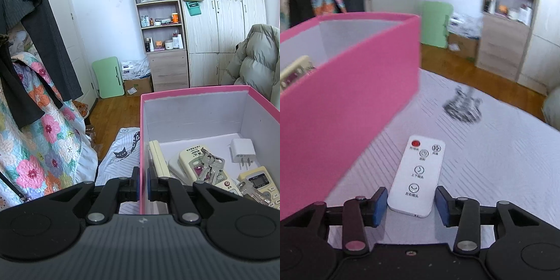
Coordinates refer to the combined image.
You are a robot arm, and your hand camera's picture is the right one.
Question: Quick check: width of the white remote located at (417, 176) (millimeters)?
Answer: 40 millimeters.

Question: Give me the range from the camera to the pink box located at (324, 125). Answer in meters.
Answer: 0.13 meters.

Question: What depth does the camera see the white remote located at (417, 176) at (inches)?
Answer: 7 inches.

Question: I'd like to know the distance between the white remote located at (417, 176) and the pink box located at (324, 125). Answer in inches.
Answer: 4 inches.

